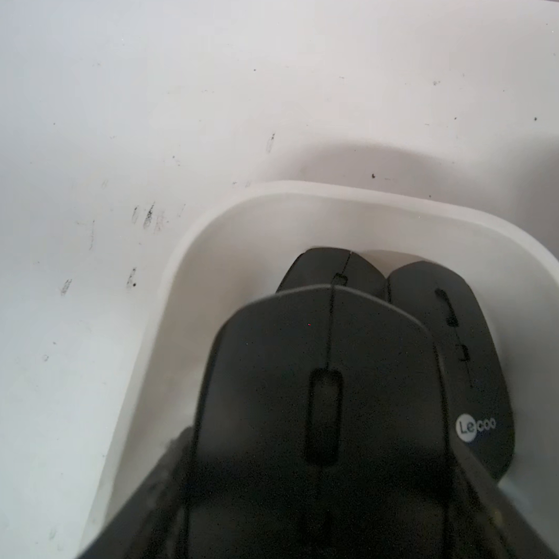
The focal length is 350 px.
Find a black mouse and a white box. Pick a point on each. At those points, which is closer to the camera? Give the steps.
Black mouse: at (322, 370), depth ≈ 7.5 cm
White box: at (355, 196), depth ≈ 14.7 cm
Comparison: 7.5 < 14.7
Answer: black mouse
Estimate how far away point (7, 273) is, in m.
0.218
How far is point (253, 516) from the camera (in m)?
0.066
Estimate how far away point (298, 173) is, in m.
0.226
